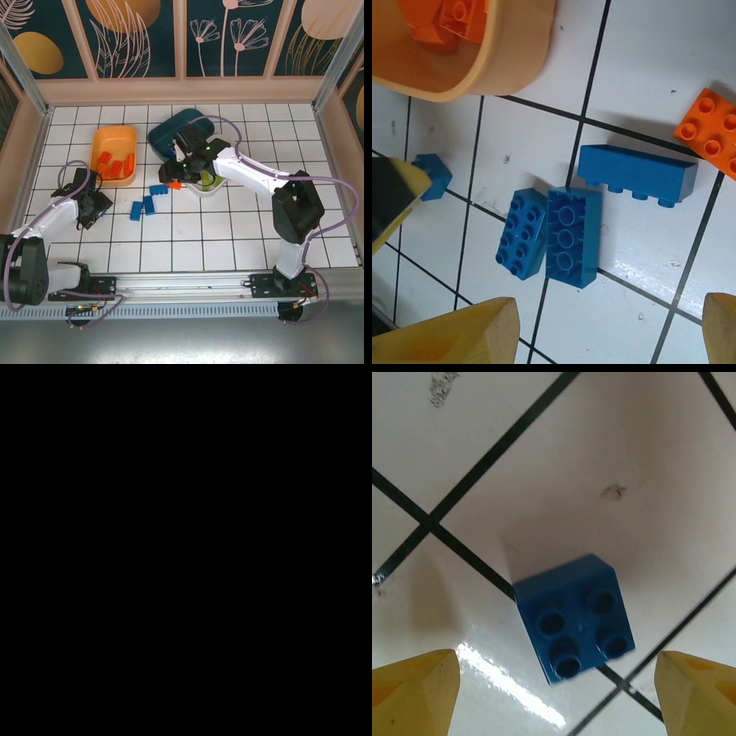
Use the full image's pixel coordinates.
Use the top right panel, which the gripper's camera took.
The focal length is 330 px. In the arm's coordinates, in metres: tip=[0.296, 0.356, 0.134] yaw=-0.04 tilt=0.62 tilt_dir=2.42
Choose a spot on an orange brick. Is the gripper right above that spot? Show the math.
Orange brick: pixel (734, 156)
Where the gripper would land: (704, 233)
Error right in the picture ≈ 0.018 m
Error up in the picture ≈ 0.046 m
Picture right, in the arm's axes = (cos(yaw), sin(yaw)) = (cos(-0.04), sin(-0.04)) = (0.999, -0.040)
Picture up, in the arm's axes = (-sin(yaw), cos(yaw)) = (0.040, 0.999)
Move = error right × picture right + error up × picture up = 0.018 × (0.999, -0.040) + 0.046 × (0.040, 0.999) = (0.020, 0.045) m
Target = tip + move = (0.296, 0.356) + (0.020, 0.045) = (0.316, 0.401) m
Distance to move = √(0.020² + 0.045²) = 0.049 m
Lined up (within 0.02 m)? 0.049 ≥ 0.02, so no
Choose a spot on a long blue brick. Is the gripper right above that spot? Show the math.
Long blue brick: pixel (637, 175)
Where the gripper would land: (704, 233)
Error right in the picture ≈ -0.028 m
Error up in the picture ≈ 0.036 m
Picture right, in the arm's axes = (cos(yaw), sin(yaw)) = (cos(-0.04), sin(-0.04)) = (0.999, -0.040)
Picture up, in the arm's axes = (-sin(yaw), cos(yaw)) = (0.040, 0.999)
Move = error right × picture right + error up × picture up = -0.028 × (0.999, -0.040) + 0.036 × (0.040, 0.999) = (-0.027, 0.037) m
Target = tip + move = (0.296, 0.356) + (-0.027, 0.037) = (0.269, 0.393) m
Distance to move = √((-0.027)² + 0.037²) = 0.046 m
Lined up (within 0.02 m)? 0.046 ≥ 0.02, so no
